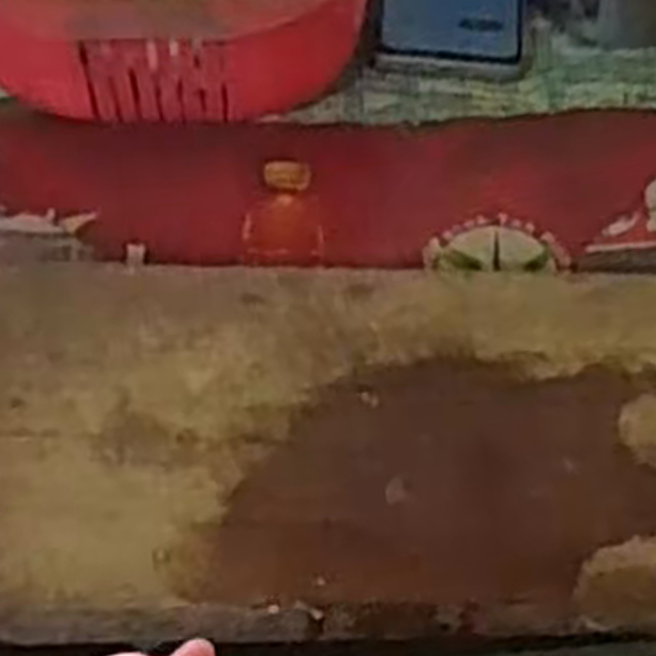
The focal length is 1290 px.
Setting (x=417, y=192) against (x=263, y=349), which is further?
(x=417, y=192)

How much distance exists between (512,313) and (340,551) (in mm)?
126

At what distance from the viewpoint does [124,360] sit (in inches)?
19.34

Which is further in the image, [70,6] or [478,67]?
[478,67]

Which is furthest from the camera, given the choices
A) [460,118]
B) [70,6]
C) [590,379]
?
[460,118]

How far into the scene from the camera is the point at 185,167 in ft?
1.98

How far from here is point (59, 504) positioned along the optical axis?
1.487 ft

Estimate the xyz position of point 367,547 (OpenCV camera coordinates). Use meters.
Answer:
(0.014, 0.076, 0.444)

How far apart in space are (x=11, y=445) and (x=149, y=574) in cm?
7.1

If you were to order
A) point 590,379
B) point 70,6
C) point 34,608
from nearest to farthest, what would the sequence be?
point 34,608 → point 590,379 → point 70,6

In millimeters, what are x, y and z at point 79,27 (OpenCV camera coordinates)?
(-101, -123, 553)

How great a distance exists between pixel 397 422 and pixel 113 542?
0.11 metres

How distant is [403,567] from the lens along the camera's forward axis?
44.1 cm

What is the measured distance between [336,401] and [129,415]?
0.245 feet

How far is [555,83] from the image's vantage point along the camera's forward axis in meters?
0.65

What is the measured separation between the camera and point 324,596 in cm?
43.6

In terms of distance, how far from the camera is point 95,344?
1.623ft

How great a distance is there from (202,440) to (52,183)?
17.7cm

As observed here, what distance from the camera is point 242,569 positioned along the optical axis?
439 mm

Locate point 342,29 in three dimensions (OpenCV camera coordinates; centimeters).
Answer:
(0.7, -13.7, 60.5)

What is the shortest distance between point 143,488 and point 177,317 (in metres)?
0.08

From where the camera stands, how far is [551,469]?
1.528 ft

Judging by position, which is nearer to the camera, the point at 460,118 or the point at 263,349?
the point at 263,349
